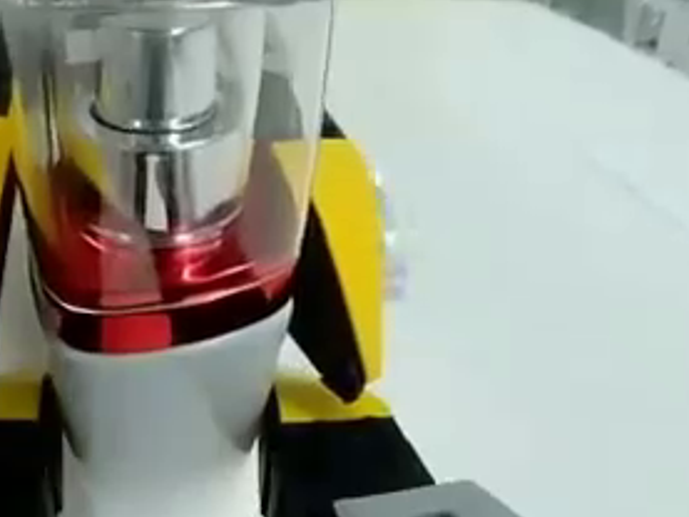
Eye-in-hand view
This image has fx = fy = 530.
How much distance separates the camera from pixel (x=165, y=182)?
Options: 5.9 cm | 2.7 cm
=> 5.9 cm
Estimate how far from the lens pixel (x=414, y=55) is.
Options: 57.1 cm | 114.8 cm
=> 57.1 cm
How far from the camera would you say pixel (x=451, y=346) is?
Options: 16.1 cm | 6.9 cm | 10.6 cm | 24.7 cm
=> 24.7 cm
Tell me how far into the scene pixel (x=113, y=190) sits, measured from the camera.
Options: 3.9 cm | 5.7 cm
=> 5.7 cm
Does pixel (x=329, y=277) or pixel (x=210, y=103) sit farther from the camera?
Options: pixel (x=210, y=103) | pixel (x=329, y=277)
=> pixel (x=329, y=277)
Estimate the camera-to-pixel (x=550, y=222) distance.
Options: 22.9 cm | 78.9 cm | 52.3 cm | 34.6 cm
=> 34.6 cm
